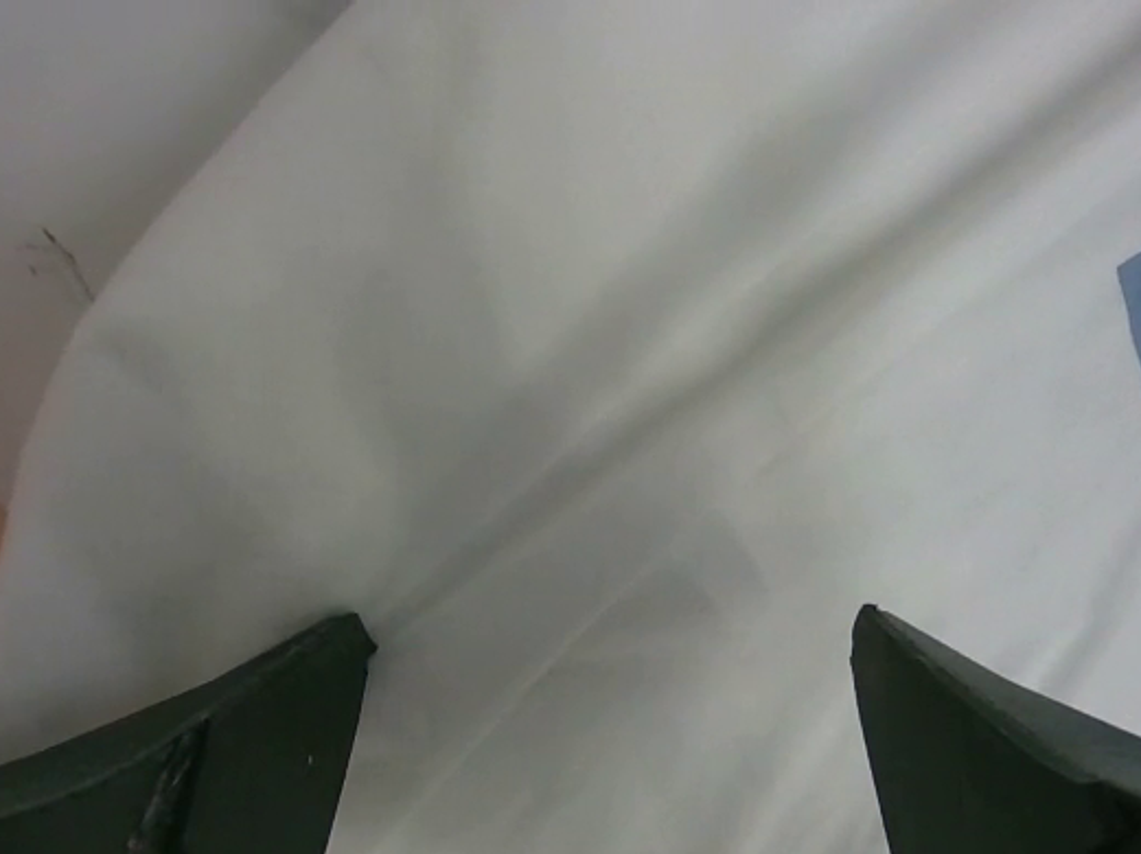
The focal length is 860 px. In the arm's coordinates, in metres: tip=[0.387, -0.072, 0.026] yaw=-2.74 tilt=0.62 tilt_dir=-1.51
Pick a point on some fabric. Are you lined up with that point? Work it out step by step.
Fabric: pixel (596, 344)
Where the gripper would land if lowered straight down: (585, 603)
Offset right in the image ~ 0.002 m
Offset up in the image ~ 0.049 m
Image right, in the arm's axes = (cos(yaw), sin(yaw)) = (cos(-2.74), sin(-2.74)) = (-0.920, -0.391)
Image up, in the arm's axes = (-sin(yaw), cos(yaw)) = (0.391, -0.920)
Move = offset right * image right + offset up * image up = 0.002 * (-0.920, -0.391) + 0.049 * (0.391, -0.920) = (0.017, -0.046) m
New position = tip + move = (0.387, -0.072) + (0.017, -0.046) = (0.404, -0.118) m
Length of the move = sqrt(0.017**2 + (-0.046)**2) = 0.049 m
Lined up (within 0.02 m)? 0.049 >= 0.02, so no
